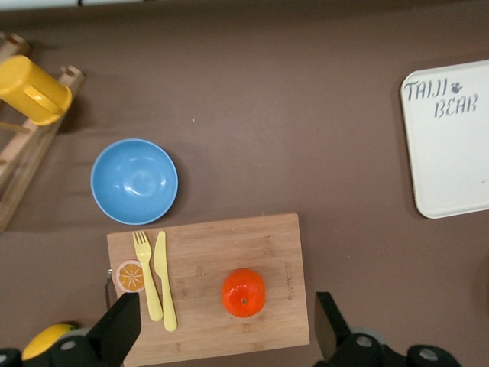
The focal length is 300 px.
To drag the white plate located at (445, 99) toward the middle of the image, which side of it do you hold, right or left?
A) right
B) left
B
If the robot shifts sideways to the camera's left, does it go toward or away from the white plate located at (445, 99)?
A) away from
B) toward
A
